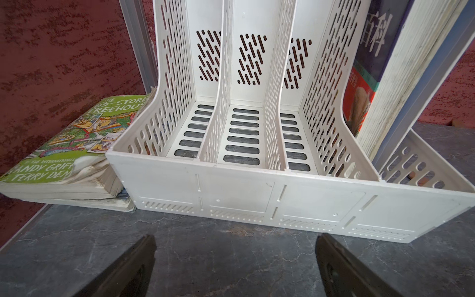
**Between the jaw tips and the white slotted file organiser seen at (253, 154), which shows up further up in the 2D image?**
In the 2D image, the white slotted file organiser seen at (253, 154) appears further up.

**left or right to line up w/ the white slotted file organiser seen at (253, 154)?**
Right!

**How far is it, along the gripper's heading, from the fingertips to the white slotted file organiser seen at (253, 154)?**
That'd be 182 mm.

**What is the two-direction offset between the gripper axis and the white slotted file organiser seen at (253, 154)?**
You'd move 29 mm right and 47 mm down.

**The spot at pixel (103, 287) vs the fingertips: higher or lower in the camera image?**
In the camera image, the spot at pixel (103, 287) appears lower than the fingertips.

